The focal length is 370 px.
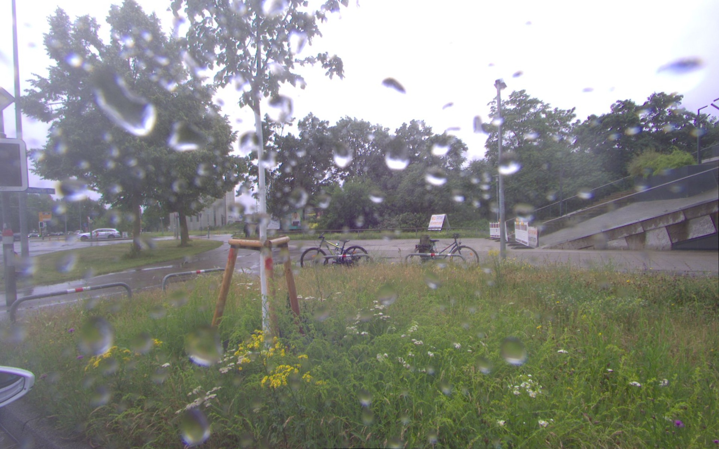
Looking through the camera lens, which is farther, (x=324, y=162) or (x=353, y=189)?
(x=324, y=162)

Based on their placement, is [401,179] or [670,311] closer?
[670,311]

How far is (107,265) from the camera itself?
1424 cm

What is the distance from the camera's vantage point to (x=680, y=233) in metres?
12.7

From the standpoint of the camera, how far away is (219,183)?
2566 centimetres

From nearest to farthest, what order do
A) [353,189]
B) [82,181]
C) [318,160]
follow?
1. [82,181]
2. [353,189]
3. [318,160]

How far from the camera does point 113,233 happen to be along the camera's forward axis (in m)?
48.3

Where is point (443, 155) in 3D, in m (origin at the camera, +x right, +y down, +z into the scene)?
(10.34, -9.06, 45.57)

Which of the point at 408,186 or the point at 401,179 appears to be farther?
the point at 401,179

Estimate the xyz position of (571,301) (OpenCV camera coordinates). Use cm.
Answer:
(285, 90, 496)

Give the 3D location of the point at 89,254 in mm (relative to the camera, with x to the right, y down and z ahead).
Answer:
(-13766, 1159, 18705)

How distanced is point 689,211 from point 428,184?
1279 inches

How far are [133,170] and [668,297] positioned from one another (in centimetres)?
1872

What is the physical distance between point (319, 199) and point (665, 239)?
3484 cm

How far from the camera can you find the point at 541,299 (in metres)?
5.00

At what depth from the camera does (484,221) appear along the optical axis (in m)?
38.6

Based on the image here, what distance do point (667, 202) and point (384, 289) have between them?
1555cm

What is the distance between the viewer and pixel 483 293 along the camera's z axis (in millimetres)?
5812

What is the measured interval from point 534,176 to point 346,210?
19925mm

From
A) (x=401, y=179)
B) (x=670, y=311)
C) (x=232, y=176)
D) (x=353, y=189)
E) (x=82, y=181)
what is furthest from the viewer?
(x=401, y=179)

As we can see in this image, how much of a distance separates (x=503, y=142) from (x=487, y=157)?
37.6 m

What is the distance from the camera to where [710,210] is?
1219 cm

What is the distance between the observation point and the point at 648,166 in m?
16.8
